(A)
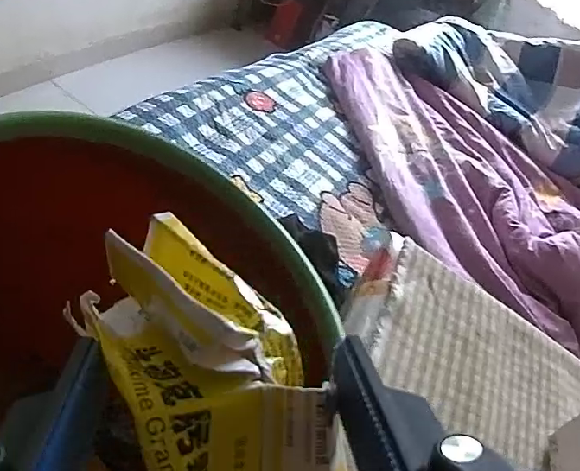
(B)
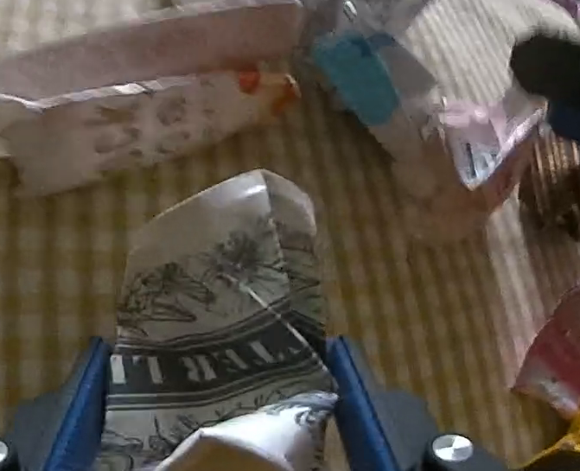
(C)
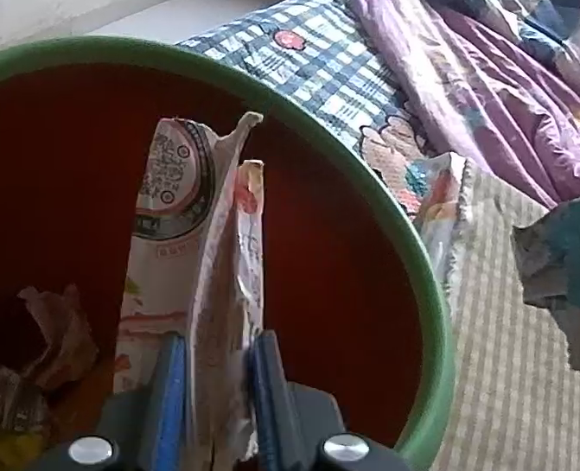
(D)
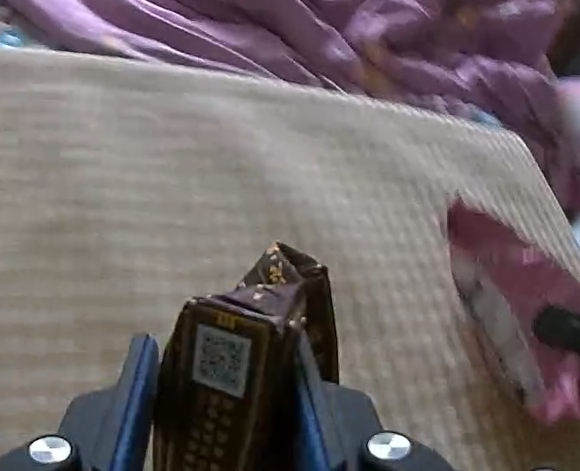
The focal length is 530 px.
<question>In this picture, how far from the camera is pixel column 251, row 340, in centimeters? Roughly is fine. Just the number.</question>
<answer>10</answer>
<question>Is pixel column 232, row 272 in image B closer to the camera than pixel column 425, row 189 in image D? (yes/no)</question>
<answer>yes</answer>
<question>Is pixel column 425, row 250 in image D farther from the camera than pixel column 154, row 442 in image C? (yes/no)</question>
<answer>yes</answer>
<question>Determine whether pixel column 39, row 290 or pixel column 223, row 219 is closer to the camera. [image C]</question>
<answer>pixel column 223, row 219</answer>
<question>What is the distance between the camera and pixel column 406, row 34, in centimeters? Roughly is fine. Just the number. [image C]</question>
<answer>130</answer>
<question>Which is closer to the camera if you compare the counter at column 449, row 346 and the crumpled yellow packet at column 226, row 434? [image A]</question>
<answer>crumpled yellow packet</answer>
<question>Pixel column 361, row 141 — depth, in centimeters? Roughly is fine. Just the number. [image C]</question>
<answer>98</answer>
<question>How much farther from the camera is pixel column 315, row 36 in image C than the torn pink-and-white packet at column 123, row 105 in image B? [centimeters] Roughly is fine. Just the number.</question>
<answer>108</answer>
